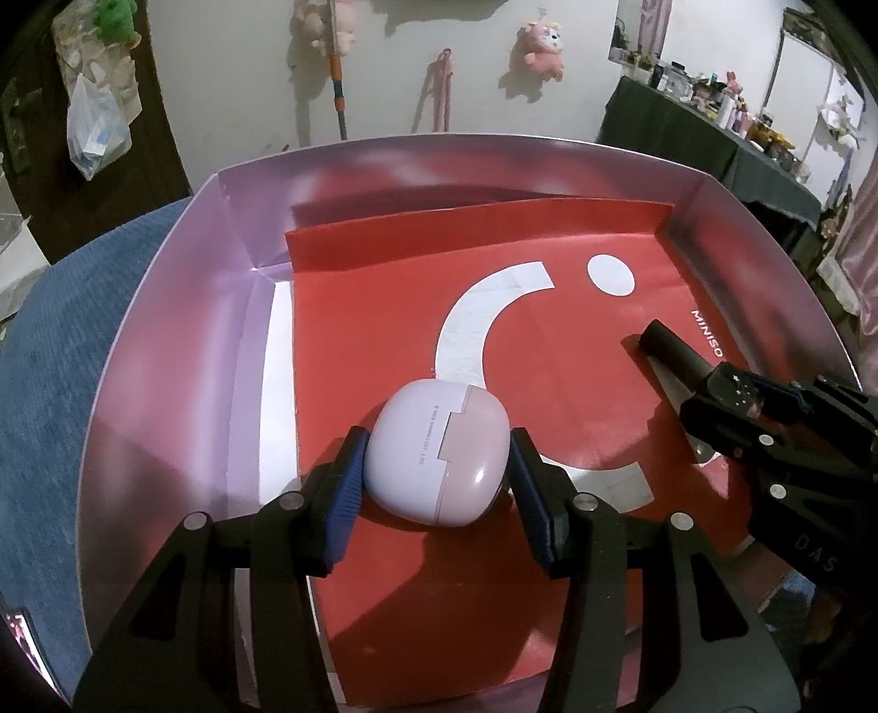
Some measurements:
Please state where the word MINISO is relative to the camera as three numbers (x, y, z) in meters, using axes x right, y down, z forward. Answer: (0.171, -0.011, 0.161)
